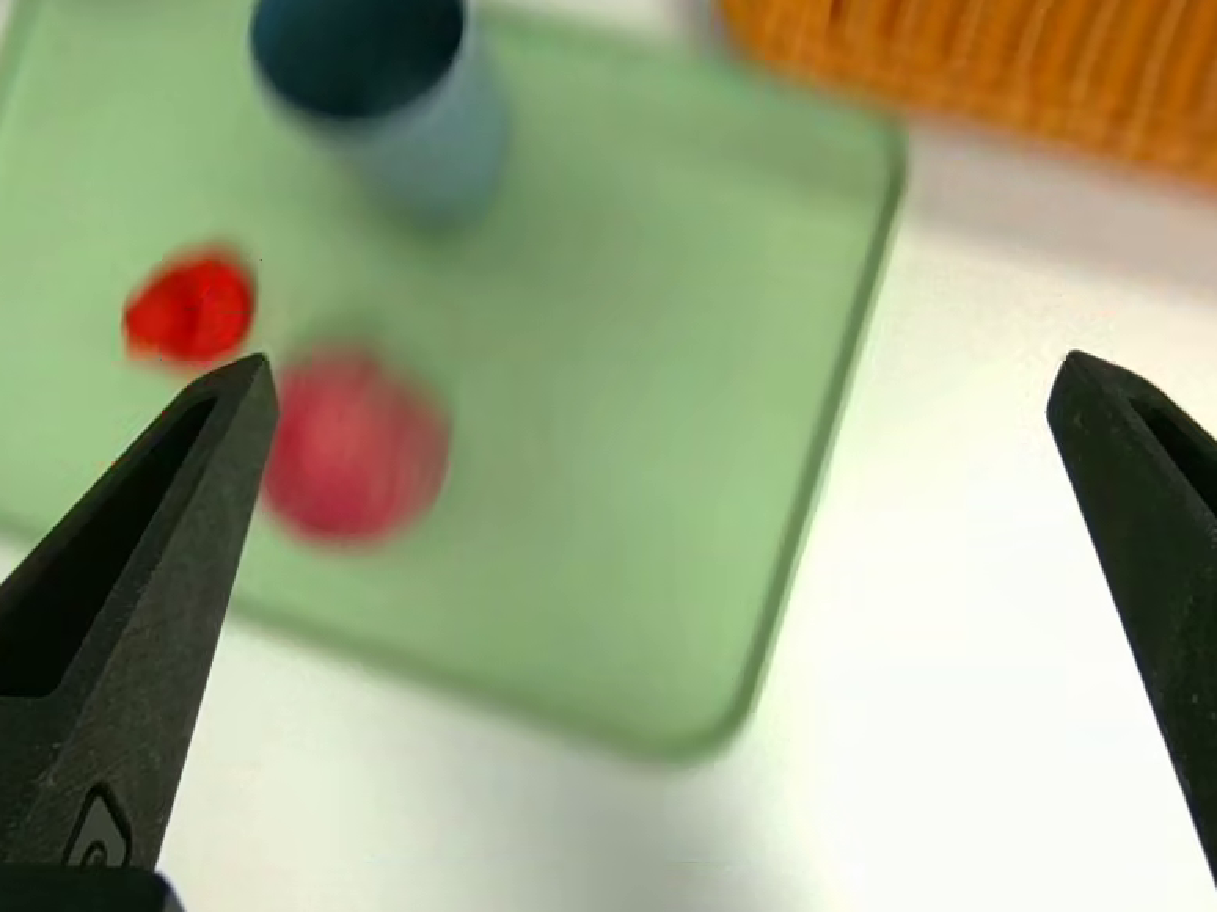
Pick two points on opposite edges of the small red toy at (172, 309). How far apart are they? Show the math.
Physical span ≈ 4.7 cm
Opposite edges: (126, 309), (253, 309)
Span in pixels = 253 - 126 = 127 px
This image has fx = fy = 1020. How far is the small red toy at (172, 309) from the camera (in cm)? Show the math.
Distance = focal length · physical span / span in pixels = 1020 · 4.7 / 127 = 37.7 cm
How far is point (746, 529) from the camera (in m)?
0.391
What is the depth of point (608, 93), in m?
0.417
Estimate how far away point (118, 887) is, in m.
0.058
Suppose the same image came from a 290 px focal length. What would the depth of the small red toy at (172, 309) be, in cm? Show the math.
Distance = focal length · physical span / span in pixels = 290 · 4.7 / 127 = 10.7 cm
